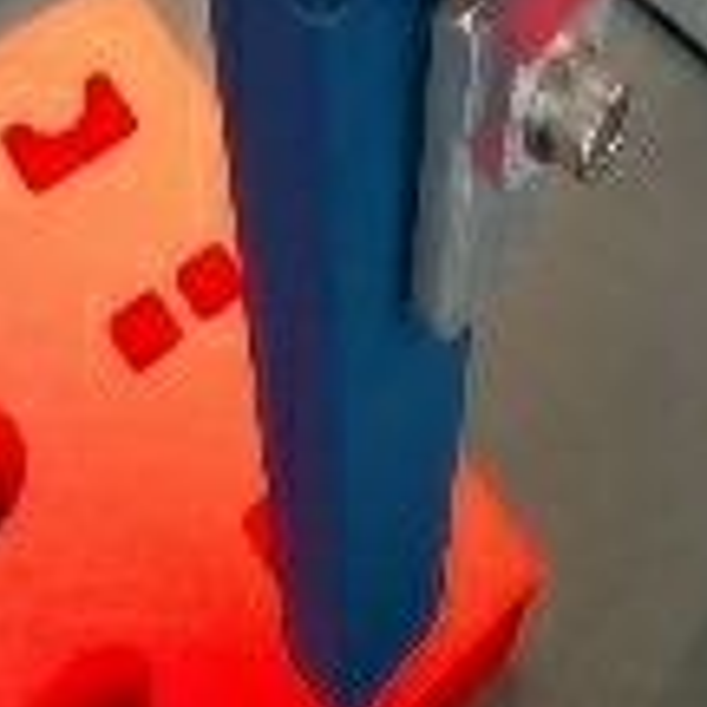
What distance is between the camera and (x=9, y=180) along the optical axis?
337 mm

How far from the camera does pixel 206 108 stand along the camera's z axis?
0.357 m

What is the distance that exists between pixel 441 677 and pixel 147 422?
0.335ft

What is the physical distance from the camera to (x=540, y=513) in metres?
0.356

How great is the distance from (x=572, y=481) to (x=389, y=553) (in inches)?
7.68

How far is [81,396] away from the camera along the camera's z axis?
30.5cm

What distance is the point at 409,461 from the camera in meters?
0.168

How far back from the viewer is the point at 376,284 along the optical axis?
13.9cm

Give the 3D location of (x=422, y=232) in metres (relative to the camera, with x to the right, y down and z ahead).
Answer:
(0.009, -0.012, 0.134)

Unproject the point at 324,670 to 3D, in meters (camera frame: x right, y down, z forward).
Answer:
(-0.006, 0.048, 0.203)

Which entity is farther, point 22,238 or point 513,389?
point 513,389

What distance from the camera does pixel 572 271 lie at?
403 mm

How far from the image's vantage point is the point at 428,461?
6.80 inches

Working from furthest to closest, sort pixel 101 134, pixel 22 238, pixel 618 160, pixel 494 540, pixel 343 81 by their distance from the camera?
1. pixel 618 160
2. pixel 101 134
3. pixel 22 238
4. pixel 494 540
5. pixel 343 81

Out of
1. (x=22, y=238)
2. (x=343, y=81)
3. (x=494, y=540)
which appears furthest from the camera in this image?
(x=22, y=238)

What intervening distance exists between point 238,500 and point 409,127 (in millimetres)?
177

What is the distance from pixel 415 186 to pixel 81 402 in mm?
193

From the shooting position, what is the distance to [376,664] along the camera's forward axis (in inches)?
8.04

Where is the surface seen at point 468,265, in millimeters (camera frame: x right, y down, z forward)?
(15, -8, 133)

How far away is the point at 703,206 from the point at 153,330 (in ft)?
0.756

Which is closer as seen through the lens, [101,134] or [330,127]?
[330,127]

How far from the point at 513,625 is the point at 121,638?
11.7cm

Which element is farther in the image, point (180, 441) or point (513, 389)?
point (513, 389)
